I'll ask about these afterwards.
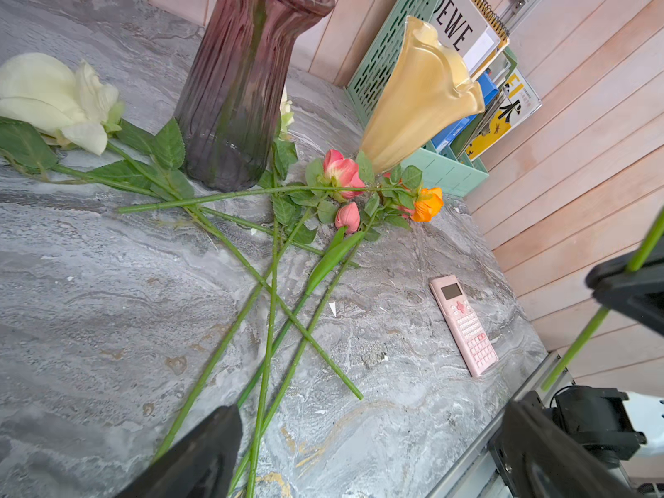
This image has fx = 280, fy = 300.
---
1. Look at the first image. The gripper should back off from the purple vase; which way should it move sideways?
right
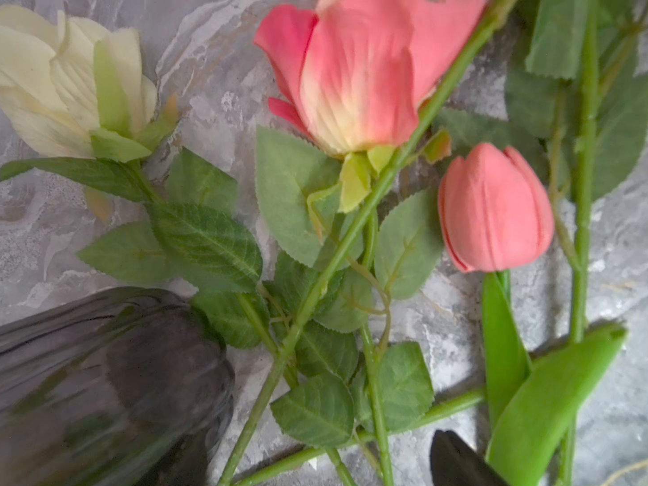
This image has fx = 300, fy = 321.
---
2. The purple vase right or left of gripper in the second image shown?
left
